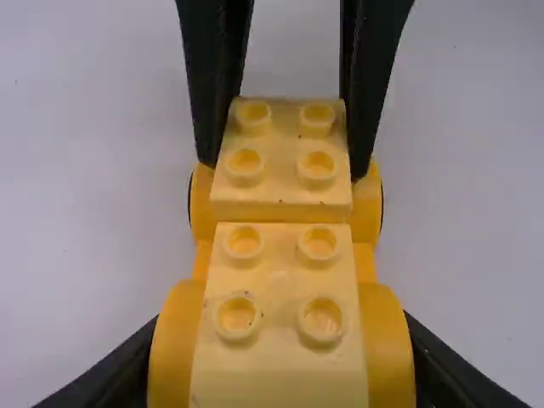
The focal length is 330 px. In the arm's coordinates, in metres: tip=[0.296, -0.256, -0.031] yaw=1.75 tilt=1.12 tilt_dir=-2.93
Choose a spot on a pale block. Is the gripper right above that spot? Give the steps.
Pale block: at (280, 161)
Where the gripper would land: (281, 327)
Error right in the picture ≈ 0.002 m
Error up in the picture ≈ 0.025 m
Picture right, in the arm's axes = (cos(yaw), sin(yaw)) = (cos(1.75), sin(1.75)) = (-0.178, 0.984)
Picture up, in the arm's axes = (-sin(yaw), cos(yaw)) = (-0.984, -0.178)
Move = error right * picture right + error up * picture up = 0.002 * (-0.178, 0.984) + 0.025 * (-0.984, -0.178) = (-0.025, -0.002) m
New position = tip + move = (0.296, -0.256) + (-0.025, -0.002) = (0.271, -0.258) m
Distance to move = sqrt((-0.025)^2 + (-0.002)^2) = 0.025 m
Lined up (within 0.02 m)? 0.025 >= 0.02, so no
